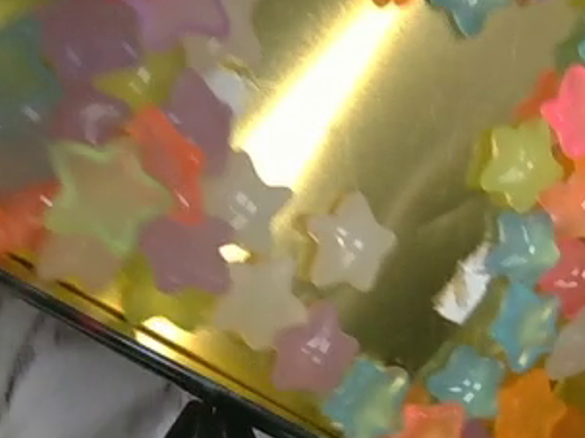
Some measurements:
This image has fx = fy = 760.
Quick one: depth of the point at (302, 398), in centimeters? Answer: 15.6 cm
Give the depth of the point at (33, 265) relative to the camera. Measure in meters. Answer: 0.137 m
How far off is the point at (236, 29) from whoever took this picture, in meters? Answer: 0.153 m
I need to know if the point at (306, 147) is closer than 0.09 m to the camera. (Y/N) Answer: N
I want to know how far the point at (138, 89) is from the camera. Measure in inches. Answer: 5.7 in
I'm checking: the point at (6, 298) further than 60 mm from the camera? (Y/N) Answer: Y
